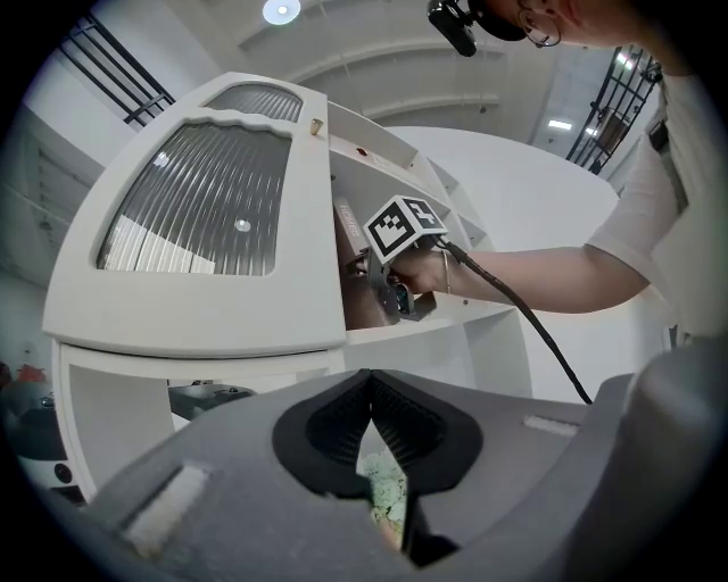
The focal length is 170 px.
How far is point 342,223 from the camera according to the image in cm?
30.3

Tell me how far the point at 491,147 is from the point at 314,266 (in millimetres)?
1568

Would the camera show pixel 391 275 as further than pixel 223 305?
Yes

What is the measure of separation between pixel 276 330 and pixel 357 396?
0.252ft

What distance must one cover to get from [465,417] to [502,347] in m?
0.73

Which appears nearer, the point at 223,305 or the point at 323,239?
the point at 223,305

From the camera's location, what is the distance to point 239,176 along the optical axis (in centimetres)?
14.7

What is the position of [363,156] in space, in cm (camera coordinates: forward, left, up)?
(30.2, 0.5, 27.2)

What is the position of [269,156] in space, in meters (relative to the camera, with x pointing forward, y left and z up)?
(0.174, 0.126, 0.173)

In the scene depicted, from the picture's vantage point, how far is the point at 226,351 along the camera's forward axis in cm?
10.0

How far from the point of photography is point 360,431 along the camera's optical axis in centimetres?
9.0

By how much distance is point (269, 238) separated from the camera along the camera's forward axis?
144 mm

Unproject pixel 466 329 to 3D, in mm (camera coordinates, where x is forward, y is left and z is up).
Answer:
(688, -447, -181)

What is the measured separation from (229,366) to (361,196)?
1.291 ft

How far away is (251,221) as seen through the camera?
14.2 cm

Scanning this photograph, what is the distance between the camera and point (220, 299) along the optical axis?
0.345ft

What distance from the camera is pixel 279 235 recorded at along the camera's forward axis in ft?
0.48

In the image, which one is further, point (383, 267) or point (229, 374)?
point (383, 267)

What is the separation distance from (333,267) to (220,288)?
9.9 cm

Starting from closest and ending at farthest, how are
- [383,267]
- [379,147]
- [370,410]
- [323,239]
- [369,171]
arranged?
1. [370,410]
2. [323,239]
3. [383,267]
4. [369,171]
5. [379,147]

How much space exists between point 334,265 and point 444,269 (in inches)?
5.94

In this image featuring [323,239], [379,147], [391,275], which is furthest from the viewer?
[379,147]

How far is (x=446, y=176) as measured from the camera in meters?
0.66
